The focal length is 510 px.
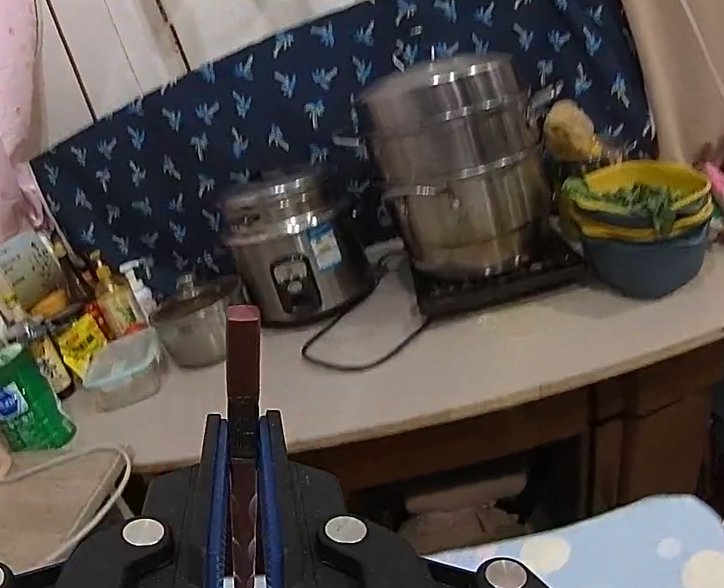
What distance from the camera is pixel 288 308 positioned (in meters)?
0.899

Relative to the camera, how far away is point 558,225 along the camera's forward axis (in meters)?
0.885

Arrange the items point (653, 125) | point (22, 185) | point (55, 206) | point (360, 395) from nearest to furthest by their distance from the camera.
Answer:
1. point (360, 395)
2. point (653, 125)
3. point (22, 185)
4. point (55, 206)

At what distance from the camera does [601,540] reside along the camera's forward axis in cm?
39.8

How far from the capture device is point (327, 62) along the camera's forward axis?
990 mm

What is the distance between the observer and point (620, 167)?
0.785 m

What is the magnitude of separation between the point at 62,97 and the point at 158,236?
46.7 cm

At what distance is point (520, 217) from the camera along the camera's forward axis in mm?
761

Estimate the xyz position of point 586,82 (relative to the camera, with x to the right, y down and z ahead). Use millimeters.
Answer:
(477, -418, 924)

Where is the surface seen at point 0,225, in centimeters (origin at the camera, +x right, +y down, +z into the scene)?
(-83.1, -17.0, 98.4)

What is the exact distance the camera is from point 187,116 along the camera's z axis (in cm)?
103.7

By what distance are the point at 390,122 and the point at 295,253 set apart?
27.7cm

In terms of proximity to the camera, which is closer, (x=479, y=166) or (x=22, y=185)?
(x=479, y=166)

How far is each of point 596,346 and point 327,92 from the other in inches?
28.27

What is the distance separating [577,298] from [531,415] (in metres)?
0.187

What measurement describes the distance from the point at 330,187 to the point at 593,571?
734 mm

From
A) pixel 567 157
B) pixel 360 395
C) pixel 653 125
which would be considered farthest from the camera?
pixel 653 125

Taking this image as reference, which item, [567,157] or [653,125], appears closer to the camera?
[567,157]

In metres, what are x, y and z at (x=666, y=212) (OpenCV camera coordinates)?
(0.407, -0.104, 0.587)

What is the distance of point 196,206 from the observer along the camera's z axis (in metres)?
1.141

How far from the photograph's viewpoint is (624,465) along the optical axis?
2.648 feet

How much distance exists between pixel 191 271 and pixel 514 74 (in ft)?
2.914

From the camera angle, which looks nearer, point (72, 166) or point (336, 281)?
point (336, 281)
